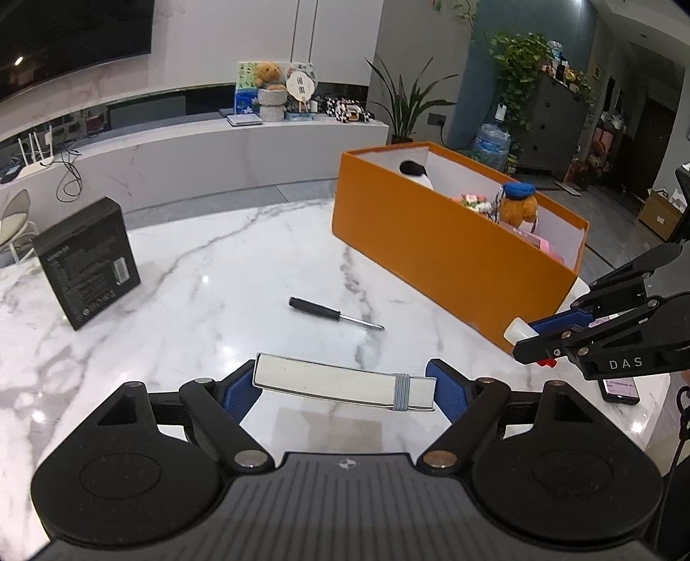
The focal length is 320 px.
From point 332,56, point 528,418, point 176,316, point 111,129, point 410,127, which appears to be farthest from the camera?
point 410,127

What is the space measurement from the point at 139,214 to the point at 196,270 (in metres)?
1.140

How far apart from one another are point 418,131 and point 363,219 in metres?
1.960

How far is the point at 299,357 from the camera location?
0.909 ft

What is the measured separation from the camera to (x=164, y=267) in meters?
0.341

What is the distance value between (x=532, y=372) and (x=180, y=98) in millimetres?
1685

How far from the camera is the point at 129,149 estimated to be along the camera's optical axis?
1.013 metres

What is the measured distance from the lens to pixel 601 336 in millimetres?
141

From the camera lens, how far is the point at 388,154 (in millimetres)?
431

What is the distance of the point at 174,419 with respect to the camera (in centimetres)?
8.6

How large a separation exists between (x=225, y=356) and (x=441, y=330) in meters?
0.215

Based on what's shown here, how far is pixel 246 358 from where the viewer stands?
0.268 m

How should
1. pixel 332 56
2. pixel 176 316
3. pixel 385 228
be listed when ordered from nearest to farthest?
pixel 176 316
pixel 385 228
pixel 332 56

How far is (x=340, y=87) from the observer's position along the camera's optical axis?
1556mm

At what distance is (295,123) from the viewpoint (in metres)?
1.365

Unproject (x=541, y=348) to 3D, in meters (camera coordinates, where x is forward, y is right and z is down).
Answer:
(0.184, 0.130, 0.040)

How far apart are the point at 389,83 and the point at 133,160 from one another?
1462 mm

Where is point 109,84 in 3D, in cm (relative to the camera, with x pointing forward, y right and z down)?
(93.7, -108.6, -93.1)

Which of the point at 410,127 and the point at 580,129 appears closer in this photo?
the point at 410,127

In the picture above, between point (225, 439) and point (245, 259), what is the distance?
1.075 feet

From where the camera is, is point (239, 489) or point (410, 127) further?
point (410, 127)

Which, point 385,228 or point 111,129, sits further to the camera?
point 111,129

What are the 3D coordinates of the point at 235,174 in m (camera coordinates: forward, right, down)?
(1.350, -0.509, -0.524)
